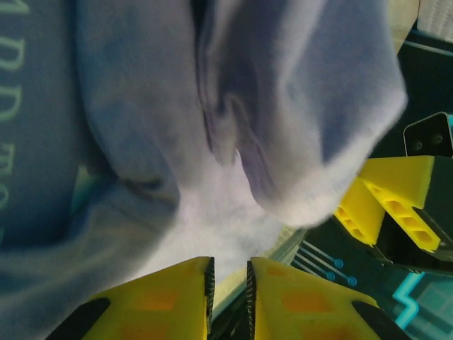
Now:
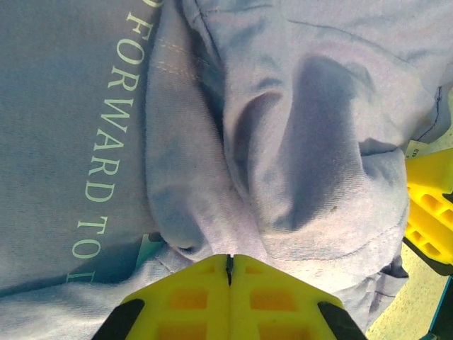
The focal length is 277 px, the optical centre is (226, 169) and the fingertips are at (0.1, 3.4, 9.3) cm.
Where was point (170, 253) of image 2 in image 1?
[125, 192]
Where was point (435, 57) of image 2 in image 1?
out of view
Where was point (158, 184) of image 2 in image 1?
[105, 90]
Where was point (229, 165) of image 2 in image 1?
[202, 66]
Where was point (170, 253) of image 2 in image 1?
[125, 191]
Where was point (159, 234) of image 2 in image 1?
[108, 166]
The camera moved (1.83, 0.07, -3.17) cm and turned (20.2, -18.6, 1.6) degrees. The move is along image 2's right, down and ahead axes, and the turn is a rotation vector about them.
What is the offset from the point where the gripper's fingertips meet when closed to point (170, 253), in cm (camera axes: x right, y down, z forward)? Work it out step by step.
Match in image 1: (125, 192)
Lens distortion: small
Corrected for the turn = (125, 192) rotated by (-20.2, 18.6, -1.6) degrees = (217, 295)
Disparity in x = 217 - 170 = 47 px
Pixels from centre = 217 - 226 = -9 px
Depth = (focal length × move right - pixels from centre × move ahead) / disparity = (277 × 1.83 - (-9) × (-3.17)) / 47 = (506.91 - 28.53) / 47 = 478.38 / 47 = 10.2 cm
Right of the camera = (x - centre x) × depth / focal length = (170 - 226) × 10.2 / 277 = -2.1 cm
Down from the camera = (y - centre y) × depth / focal length = (253 - 169) × 10.2 / 277 = 3.1 cm
From the fingertips = (right, down, depth) - fingertips = (-2.1, 3.1, 10.2) - (0.1, 3.4, 9.3) = (-2.2, -0.3, 0.9) cm
Between the fingers? maybe
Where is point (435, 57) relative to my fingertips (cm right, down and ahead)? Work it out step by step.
Match in image 1: out of view, so can't triangulate
Depth by eye ≈ 18.4 cm
Right of the camera ≈ 14.1 cm
Down from the camera ≈ -7.6 cm
From the fingertips = (right, down, depth) - fingertips = (14.1, -7.6, 18.4) - (0.1, 3.4, 9.3) = (14.0, -11.0, 9.1) cm
Between the fingers? no
